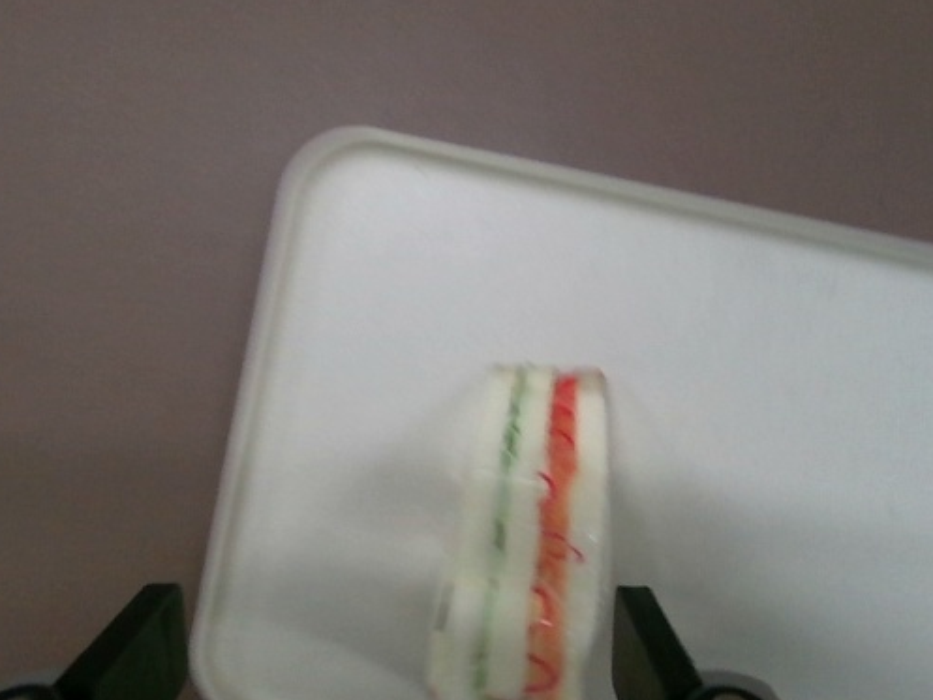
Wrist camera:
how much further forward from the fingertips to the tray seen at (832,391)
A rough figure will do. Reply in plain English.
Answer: The approach-axis offset between the TCP and the tray seen at (832,391) is 0.14 m.
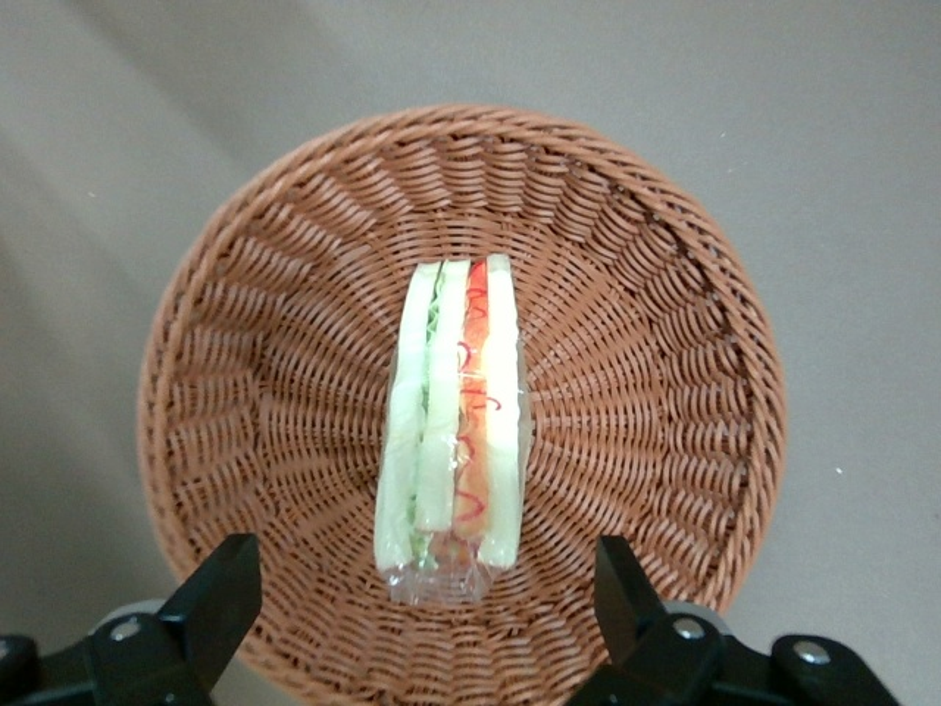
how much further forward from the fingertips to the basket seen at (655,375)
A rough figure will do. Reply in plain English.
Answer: The approach-axis offset between the TCP and the basket seen at (655,375) is 0.14 m.
